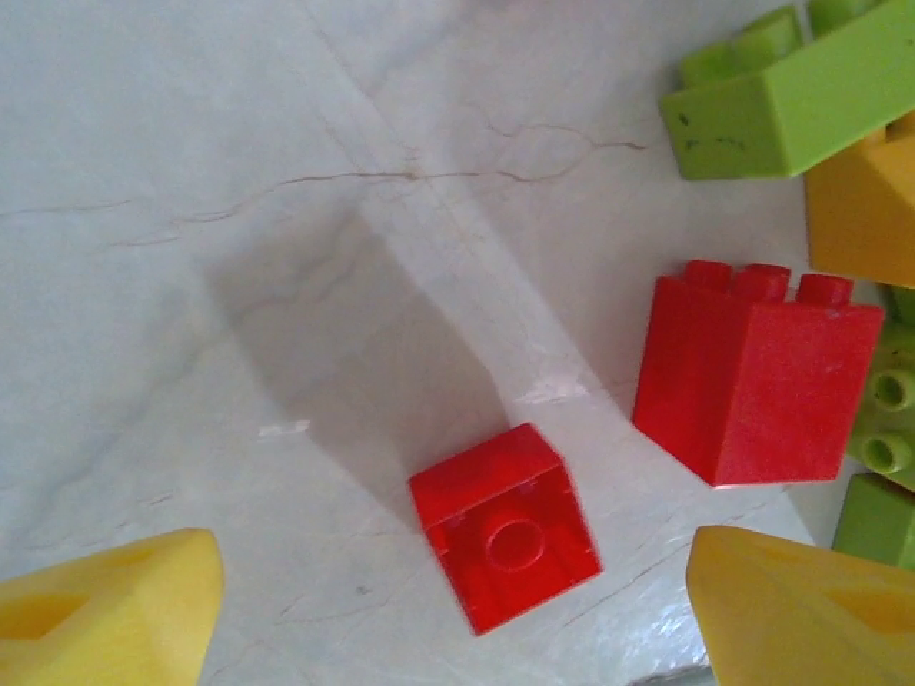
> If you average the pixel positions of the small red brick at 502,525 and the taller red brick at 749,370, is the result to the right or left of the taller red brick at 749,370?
left
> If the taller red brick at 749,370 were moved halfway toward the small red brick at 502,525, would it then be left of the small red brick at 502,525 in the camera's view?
no
